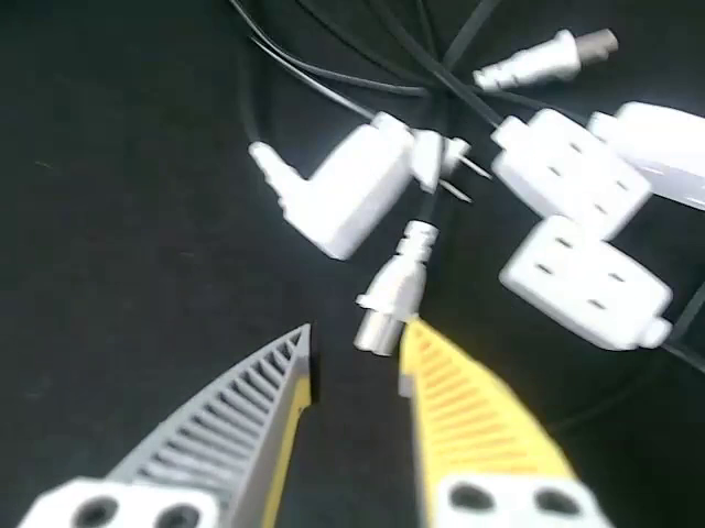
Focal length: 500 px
depth of the point at [35, 139] relative to the point at [247, 419], how much more
Give it in cm. Reply in plain English.
Close to 16 cm.

Could you estimate how far the point at [572, 96] is from the camera (cm)? Reply in plain English.
Roughly 21 cm from the viewpoint.

Estimate the distance between the camera and the point at [631, 470]. Give it in cm. Reply in plain English.
Estimated at 18 cm.

